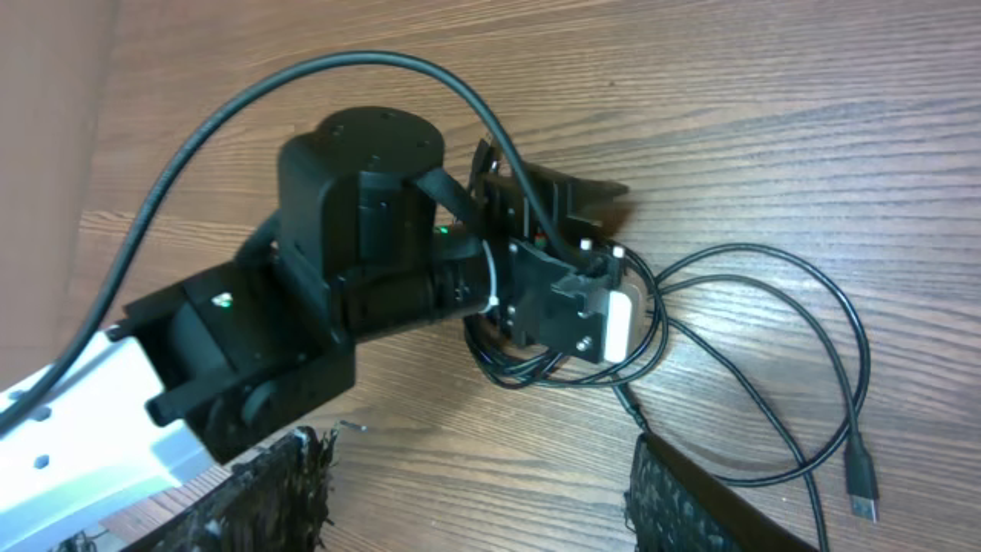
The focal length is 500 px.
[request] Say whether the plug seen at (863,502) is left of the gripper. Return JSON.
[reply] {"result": false}
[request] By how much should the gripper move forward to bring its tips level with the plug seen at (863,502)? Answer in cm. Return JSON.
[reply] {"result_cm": 14.2}
